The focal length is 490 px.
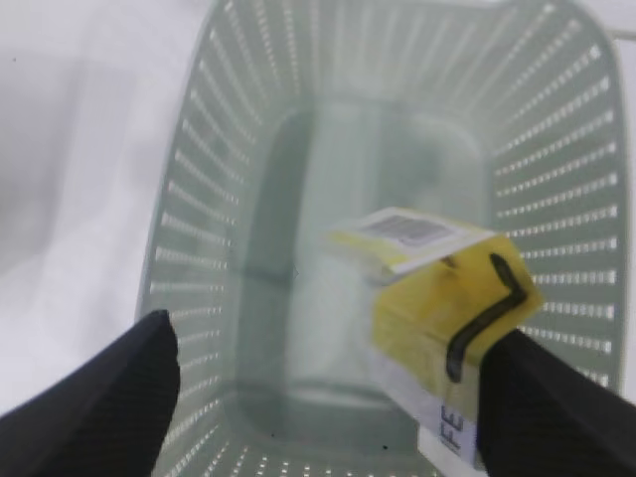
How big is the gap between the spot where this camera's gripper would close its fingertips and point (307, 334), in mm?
130

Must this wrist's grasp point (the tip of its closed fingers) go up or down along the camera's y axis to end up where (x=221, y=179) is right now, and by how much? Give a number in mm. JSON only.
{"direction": "up", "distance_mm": 45}

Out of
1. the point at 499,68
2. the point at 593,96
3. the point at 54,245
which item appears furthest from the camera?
the point at 54,245

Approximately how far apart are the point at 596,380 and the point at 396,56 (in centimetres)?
16.2

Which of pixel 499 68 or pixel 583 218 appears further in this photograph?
pixel 499 68

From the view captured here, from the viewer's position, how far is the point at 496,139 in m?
0.253

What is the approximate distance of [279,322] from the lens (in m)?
0.247

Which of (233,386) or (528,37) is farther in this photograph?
(233,386)

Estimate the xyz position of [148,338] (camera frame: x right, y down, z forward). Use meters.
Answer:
(-0.035, 0.024, 0.100)

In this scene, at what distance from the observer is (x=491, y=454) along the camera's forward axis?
10.1 cm

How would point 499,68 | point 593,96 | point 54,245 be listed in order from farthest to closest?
point 54,245
point 499,68
point 593,96

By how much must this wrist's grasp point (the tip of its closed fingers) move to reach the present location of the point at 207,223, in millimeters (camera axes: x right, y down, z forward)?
(-49, -24, 97)

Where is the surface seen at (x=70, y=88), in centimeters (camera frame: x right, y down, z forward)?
(-13.1, -6.9, 25.8)

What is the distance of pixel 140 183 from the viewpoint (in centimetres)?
25.2

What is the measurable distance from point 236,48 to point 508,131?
13.7cm

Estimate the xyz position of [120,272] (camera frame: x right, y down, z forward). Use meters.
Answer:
(-0.100, 0.026, 0.246)

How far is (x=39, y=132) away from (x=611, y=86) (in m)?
0.263

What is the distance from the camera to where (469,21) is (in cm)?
20.9

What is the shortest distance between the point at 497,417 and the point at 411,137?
0.604 feet

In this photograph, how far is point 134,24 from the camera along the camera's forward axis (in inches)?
10.31

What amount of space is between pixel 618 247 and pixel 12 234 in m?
0.270

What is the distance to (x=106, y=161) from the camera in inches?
9.97

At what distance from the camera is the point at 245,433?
235 millimetres

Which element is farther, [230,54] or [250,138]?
[250,138]

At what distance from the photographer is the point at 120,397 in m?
0.088

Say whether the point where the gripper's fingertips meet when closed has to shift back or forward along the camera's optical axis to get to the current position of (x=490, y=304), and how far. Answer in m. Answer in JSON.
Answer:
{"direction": "back", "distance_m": 0.025}

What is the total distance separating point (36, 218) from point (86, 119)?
0.056 meters
